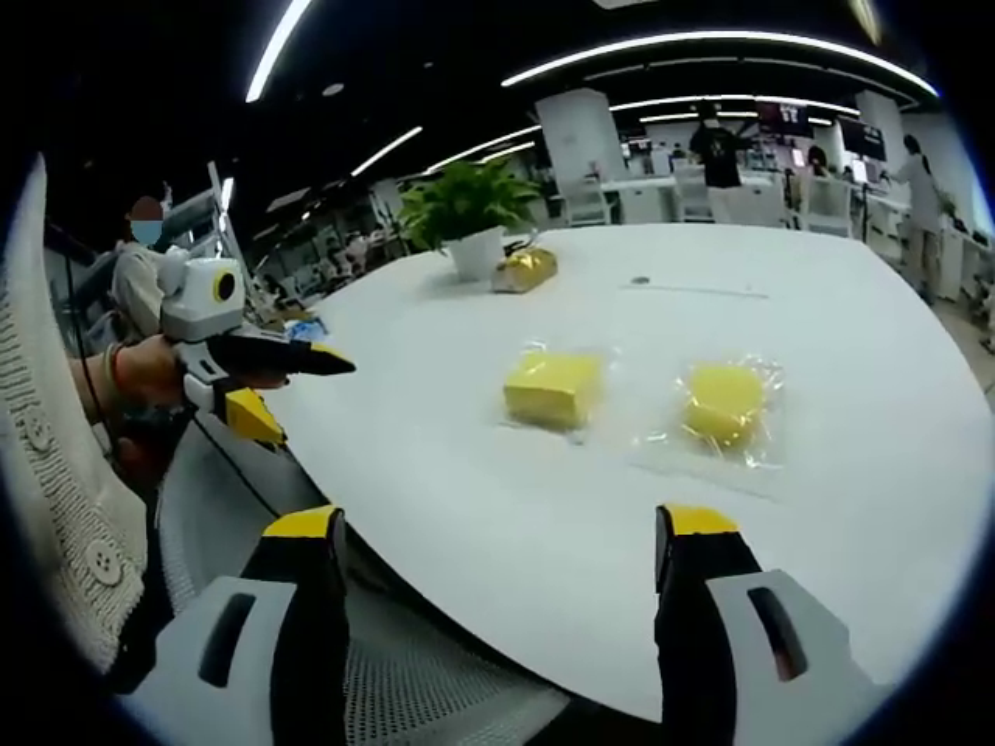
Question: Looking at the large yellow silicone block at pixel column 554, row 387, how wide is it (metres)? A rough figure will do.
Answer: 0.10 m, roughly.

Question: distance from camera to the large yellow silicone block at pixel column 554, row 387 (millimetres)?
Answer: Around 311 mm.

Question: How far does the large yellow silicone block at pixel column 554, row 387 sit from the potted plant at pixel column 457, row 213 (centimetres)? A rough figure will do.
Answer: Best guess: 59 cm.

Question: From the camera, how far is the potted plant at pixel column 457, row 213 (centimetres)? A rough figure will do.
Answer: Estimated at 73 cm.

